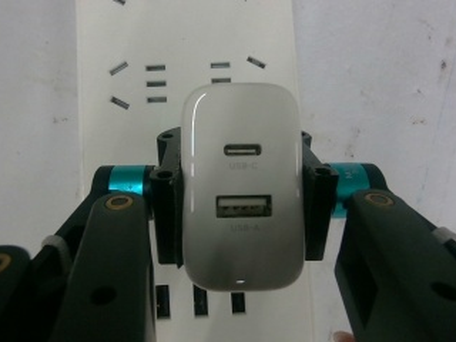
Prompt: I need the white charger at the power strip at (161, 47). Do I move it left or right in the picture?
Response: left

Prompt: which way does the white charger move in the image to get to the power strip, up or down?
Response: up

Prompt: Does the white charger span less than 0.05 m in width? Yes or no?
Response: Yes.

